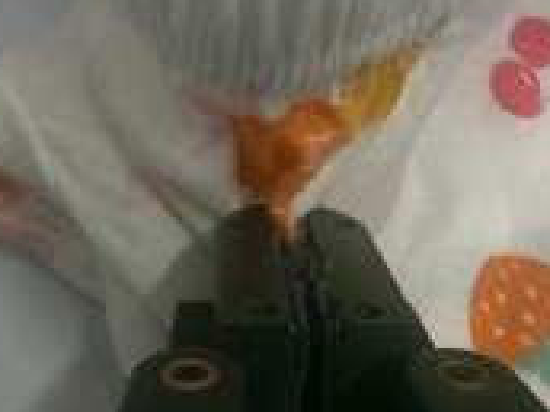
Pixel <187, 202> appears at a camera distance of 0.100 meters.
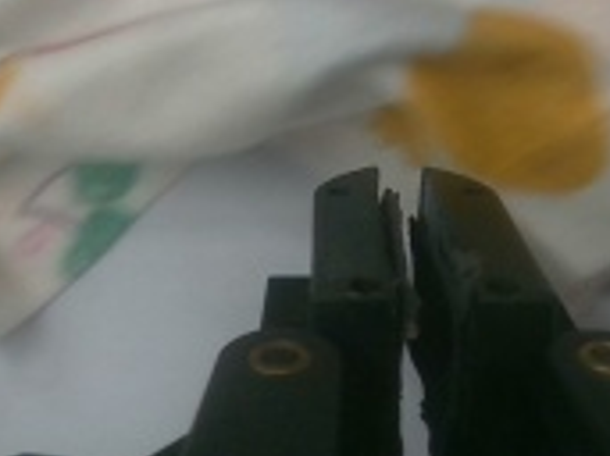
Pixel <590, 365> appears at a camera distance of 0.071 meters.
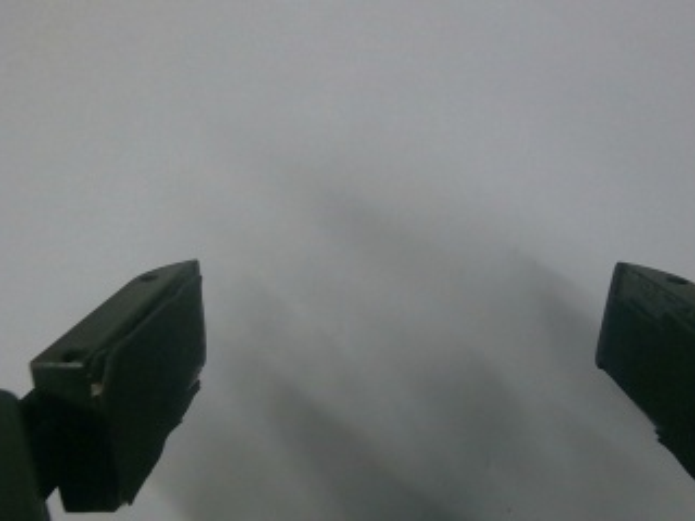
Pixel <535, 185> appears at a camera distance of 0.153 meters.
